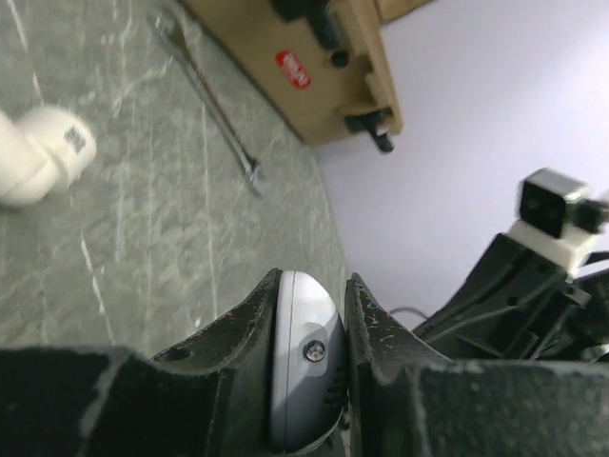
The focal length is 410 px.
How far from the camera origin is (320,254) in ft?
2.213

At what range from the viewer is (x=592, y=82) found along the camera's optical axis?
0.685m

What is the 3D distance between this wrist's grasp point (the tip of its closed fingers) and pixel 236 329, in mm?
60

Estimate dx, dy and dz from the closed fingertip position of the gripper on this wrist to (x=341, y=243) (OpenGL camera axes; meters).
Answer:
(0.069, -0.011, -0.664)

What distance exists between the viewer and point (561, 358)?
0.349m

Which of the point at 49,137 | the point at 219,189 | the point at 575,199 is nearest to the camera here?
the point at 49,137

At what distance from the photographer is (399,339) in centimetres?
8.6

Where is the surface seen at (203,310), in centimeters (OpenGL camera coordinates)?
(-8.3, -6.8, -34.7)

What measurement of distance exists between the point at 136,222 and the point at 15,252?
9.0 centimetres

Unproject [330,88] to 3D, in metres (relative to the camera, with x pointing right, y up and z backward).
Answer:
(0.038, 0.199, -0.583)

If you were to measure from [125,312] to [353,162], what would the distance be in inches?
24.23

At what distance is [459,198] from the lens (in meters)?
0.764

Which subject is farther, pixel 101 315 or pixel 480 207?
pixel 480 207

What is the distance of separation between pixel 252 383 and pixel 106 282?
8.34 inches

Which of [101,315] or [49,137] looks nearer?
[49,137]

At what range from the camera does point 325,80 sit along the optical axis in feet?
1.864

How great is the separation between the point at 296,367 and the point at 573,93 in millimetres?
811

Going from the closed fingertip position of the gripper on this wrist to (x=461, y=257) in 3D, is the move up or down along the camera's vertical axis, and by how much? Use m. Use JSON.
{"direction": "down", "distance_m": 0.038}

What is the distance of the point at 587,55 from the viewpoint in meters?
0.682

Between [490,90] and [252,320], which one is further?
[490,90]

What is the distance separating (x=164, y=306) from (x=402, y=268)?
1.924ft

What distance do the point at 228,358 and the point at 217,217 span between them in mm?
339

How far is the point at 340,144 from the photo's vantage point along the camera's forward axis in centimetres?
82.2

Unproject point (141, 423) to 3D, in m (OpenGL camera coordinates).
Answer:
(-0.017, -0.021, -0.045)

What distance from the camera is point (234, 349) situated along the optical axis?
0.267 ft

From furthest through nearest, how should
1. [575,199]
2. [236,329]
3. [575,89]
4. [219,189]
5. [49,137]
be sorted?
[575,89] → [219,189] → [575,199] → [49,137] → [236,329]

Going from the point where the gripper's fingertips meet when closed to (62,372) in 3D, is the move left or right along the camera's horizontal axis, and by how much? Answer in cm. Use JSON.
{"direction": "left", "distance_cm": 2.5}
